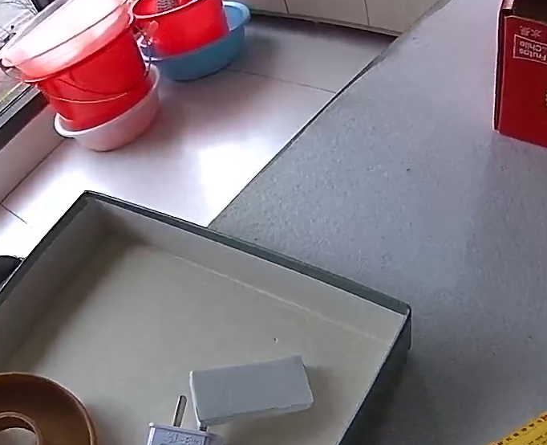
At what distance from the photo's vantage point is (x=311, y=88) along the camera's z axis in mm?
1301

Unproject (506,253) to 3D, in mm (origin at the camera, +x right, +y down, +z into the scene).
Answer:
(122, 11, 240)

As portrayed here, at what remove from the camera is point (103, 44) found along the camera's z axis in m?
1.124

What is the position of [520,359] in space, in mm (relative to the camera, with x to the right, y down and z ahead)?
(115, 57, 201)

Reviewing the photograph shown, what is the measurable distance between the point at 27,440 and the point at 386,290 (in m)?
0.195

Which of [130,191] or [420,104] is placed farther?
[130,191]

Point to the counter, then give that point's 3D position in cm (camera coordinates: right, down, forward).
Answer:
[441,236], at (8.9, 0.5, 25.4)

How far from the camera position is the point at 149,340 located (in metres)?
0.246

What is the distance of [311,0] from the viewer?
139.1 cm

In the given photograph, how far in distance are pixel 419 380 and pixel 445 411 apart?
0.062 feet

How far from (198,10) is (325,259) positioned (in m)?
1.261

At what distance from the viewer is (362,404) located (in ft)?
0.552

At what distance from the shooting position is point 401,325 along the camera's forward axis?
0.605 feet

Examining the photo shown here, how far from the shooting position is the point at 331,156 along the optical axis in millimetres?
311

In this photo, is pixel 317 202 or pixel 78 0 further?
pixel 78 0

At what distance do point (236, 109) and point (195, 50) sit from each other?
0.243 meters

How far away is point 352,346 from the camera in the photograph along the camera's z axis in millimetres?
221
